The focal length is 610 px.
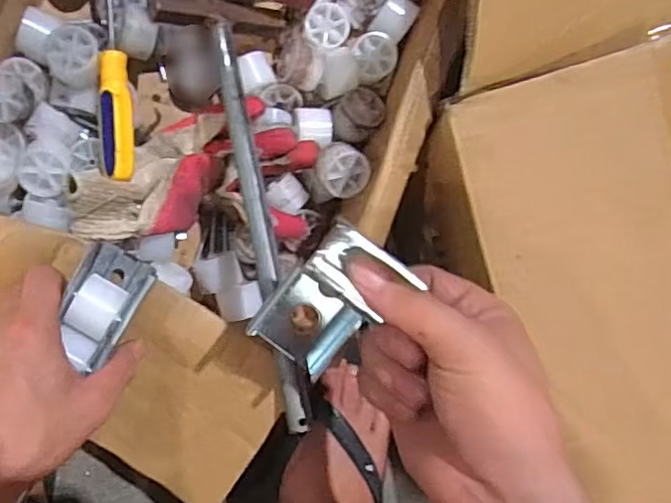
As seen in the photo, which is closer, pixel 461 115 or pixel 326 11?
pixel 461 115

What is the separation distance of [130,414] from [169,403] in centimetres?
3.2

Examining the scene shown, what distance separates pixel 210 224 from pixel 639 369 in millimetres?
311

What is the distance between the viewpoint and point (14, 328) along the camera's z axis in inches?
12.01

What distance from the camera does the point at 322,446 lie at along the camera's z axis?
1.512ft

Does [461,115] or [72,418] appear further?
[461,115]

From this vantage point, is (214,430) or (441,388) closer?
(441,388)

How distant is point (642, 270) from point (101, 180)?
13.79 inches

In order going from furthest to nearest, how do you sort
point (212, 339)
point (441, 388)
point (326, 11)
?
point (326, 11), point (212, 339), point (441, 388)

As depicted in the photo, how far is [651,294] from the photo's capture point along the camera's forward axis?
40.3cm

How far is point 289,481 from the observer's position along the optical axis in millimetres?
453

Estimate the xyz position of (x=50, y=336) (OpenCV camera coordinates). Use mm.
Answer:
(-157, 47, 314)

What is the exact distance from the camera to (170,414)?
0.398m

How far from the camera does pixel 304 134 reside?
461mm

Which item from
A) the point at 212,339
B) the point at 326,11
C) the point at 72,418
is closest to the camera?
the point at 72,418

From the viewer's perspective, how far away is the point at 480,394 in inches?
10.16

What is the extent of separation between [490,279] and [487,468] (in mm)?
163

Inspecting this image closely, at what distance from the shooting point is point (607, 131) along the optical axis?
398mm

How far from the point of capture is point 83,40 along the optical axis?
403mm

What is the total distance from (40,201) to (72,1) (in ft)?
0.523

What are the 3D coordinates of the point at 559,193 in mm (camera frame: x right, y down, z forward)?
(136, -35, 402)

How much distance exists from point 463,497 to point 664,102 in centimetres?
27.0

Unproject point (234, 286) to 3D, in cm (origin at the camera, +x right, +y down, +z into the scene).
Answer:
(-7.9, 2.7, 46.0)
